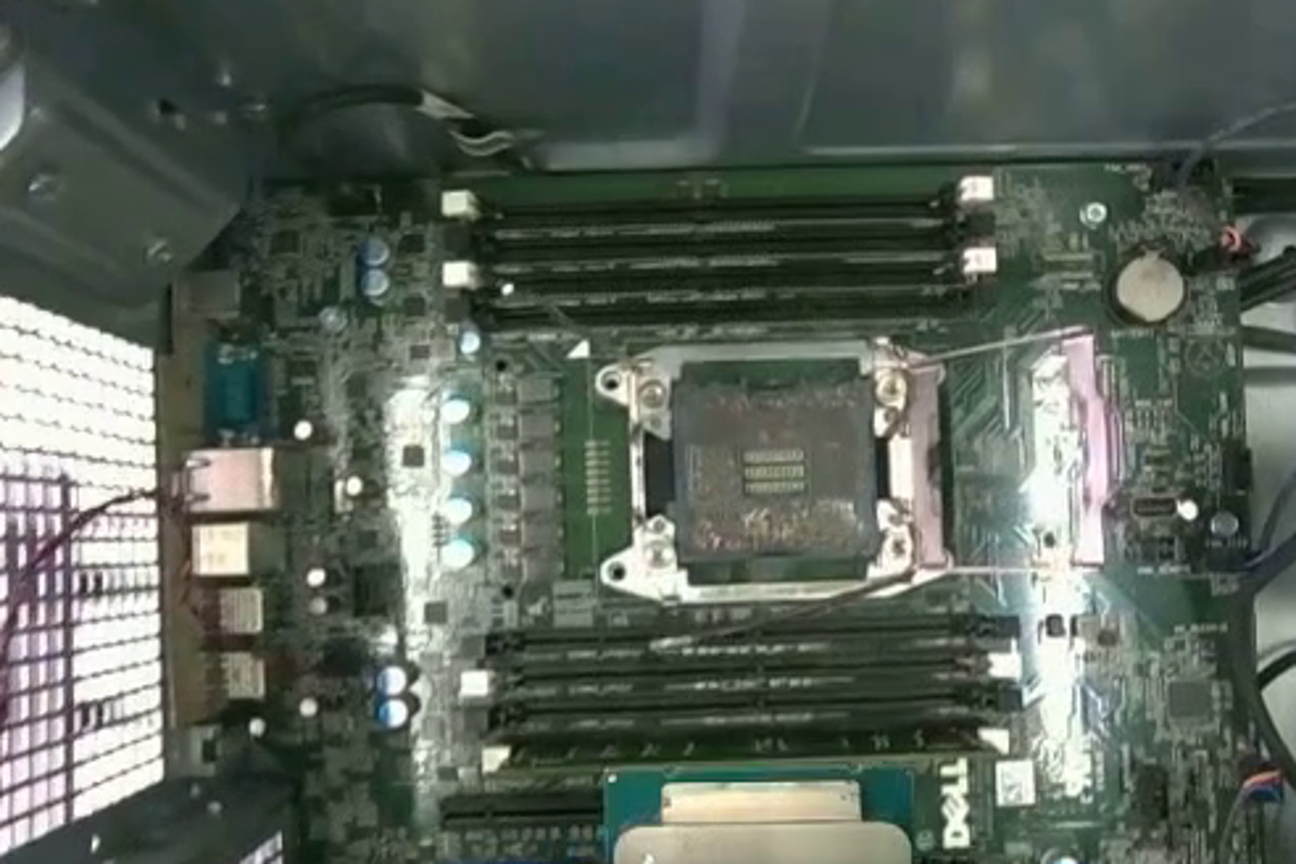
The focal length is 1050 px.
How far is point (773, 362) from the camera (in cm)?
31.0
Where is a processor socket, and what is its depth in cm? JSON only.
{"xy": [783, 454], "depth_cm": 30.8}
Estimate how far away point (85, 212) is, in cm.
21.4
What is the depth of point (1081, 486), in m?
0.31
